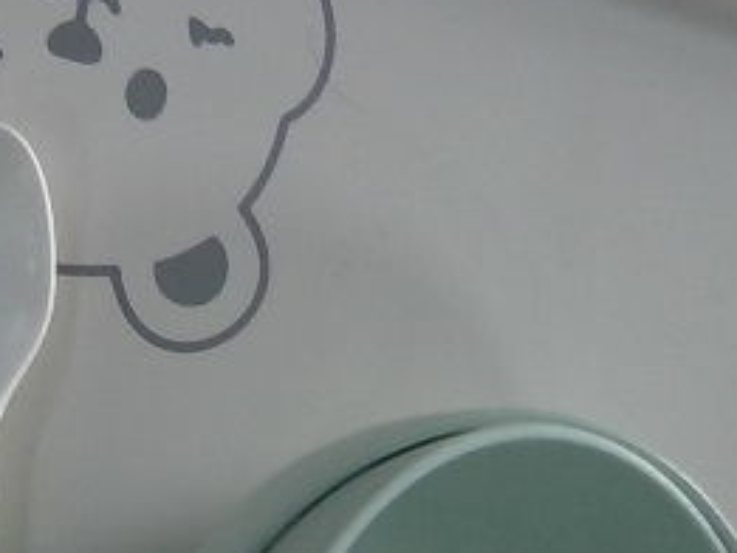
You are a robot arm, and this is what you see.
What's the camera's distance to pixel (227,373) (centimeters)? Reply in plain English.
It's about 27.9 cm away.
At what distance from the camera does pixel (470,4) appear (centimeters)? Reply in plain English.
Roughly 30.1 cm from the viewpoint.
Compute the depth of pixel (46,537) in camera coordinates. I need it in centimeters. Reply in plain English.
About 26.2 cm.
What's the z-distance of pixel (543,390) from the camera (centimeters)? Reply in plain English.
I'd estimate 31.6 cm.
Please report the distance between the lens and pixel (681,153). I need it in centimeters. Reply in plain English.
Its depth is about 33.1 cm.
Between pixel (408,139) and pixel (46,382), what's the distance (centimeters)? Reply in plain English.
roughly 9.7 cm
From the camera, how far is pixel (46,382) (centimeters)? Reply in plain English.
Close to 26.0 cm.
